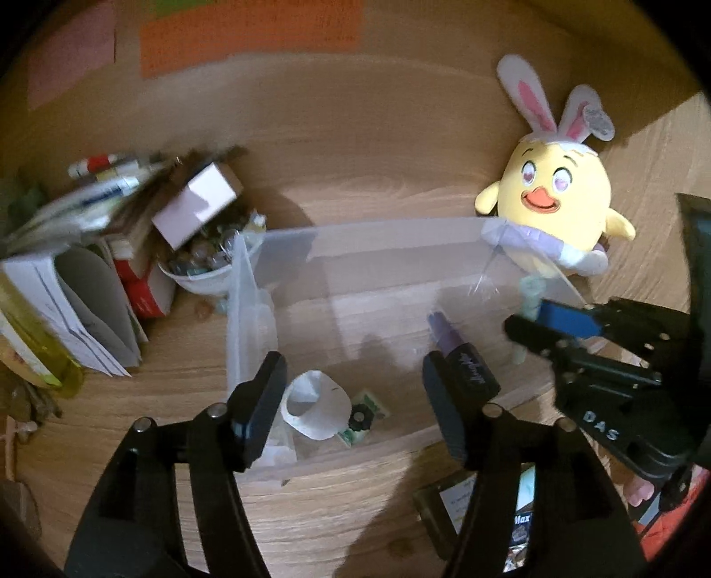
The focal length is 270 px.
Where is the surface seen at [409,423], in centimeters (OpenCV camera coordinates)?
(3.9, 9.7, 17.4)

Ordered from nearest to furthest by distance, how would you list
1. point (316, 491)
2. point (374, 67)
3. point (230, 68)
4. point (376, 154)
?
1. point (316, 491)
2. point (230, 68)
3. point (374, 67)
4. point (376, 154)

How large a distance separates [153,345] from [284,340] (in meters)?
0.129

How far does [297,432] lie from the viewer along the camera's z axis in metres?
0.164

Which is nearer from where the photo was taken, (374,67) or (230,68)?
(230,68)

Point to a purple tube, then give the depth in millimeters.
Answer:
(462,364), 179 millimeters

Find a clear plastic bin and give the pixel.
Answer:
[364,250]

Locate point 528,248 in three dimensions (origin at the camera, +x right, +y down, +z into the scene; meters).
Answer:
(0.168, -0.037, 0.224)

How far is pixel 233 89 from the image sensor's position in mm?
182

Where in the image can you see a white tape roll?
(313, 407)

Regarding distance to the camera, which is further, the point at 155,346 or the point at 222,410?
the point at 155,346

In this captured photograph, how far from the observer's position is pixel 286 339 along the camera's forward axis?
0.718ft

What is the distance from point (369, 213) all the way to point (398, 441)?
0.889ft

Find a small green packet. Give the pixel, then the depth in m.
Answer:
(362,415), 0.161 m

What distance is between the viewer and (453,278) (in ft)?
0.931

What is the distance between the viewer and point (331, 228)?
0.662 feet

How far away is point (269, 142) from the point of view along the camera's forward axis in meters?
0.231

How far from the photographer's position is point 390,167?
288mm

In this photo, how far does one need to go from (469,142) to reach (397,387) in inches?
11.52

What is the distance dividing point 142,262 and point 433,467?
0.272 meters

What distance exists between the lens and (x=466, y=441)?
66 mm
